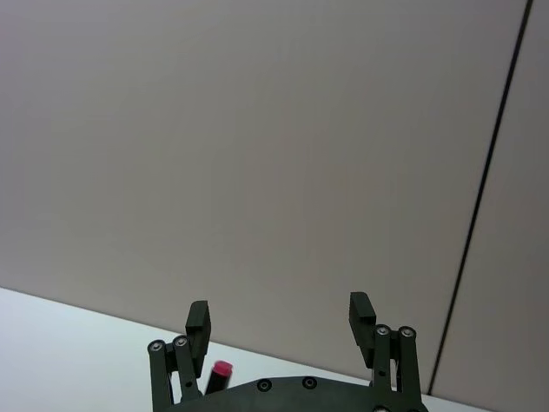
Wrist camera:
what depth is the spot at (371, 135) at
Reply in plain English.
Roughly 315 mm.
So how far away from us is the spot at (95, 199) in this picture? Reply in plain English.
About 441 mm.
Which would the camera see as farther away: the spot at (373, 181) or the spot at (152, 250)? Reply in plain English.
The spot at (152, 250), it's more distant.
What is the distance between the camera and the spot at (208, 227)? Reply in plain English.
It's about 402 mm away.
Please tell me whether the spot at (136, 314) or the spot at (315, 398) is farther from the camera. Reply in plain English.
That would be the spot at (136, 314).
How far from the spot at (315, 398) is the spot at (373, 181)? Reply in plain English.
Roughly 256 mm.
